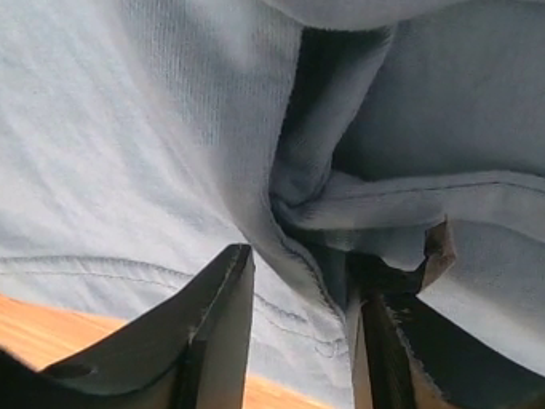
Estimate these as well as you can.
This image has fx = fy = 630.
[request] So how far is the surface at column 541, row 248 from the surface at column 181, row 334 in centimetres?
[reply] Straight-line distance, the surface at column 541, row 248 to the surface at column 181, row 334: 7.6 cm.
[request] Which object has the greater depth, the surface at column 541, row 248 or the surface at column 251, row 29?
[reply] Measured from the camera, the farther of the surface at column 541, row 248 and the surface at column 251, row 29 is the surface at column 541, row 248.
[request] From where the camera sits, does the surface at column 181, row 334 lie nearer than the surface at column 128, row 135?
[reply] yes
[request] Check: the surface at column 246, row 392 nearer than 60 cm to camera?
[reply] yes
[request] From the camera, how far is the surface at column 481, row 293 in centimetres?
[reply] From where the picture was taken, the surface at column 481, row 293 is about 13.7 cm away.
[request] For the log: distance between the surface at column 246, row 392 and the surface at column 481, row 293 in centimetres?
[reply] The surface at column 246, row 392 and the surface at column 481, row 293 are 12.9 cm apart.
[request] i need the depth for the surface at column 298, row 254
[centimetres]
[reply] The distance from the camera to the surface at column 298, row 254 is 13.3 cm.
